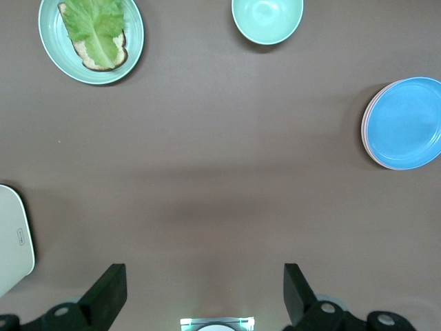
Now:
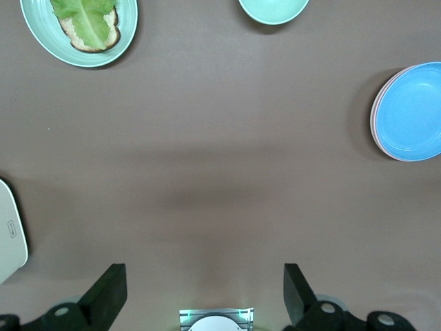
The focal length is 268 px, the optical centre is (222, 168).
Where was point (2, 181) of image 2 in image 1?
[13, 190]
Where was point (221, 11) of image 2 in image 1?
[220, 33]
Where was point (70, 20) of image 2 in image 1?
[83, 42]
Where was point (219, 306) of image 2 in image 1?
[220, 315]
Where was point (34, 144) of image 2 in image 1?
[45, 156]
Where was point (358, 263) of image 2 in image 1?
[356, 270]
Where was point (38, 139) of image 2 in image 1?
[48, 151]
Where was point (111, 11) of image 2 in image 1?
[120, 34]
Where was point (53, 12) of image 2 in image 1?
[67, 36]
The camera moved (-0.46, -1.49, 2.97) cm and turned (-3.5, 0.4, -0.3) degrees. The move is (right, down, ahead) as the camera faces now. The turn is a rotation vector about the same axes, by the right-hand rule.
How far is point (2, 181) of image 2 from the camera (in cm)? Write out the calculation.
Same point in image 1: (13, 190)
Lens distortion: small
Without the rotation = (13, 190) rotated by (3.5, -0.4, 0.3) degrees = (11, 173)
Parallax in x = 11 - 2 = 9 px, too small to triangulate
Depth: about 56.1 cm
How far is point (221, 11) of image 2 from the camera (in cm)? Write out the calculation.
Same point in image 1: (220, 33)
Lens distortion: small
Without the rotation = (220, 33) rotated by (3.5, -0.4, 0.3) degrees = (219, 12)
Parallax in x = 219 - 221 = -2 px, too small to triangulate
Depth: about 50.0 cm
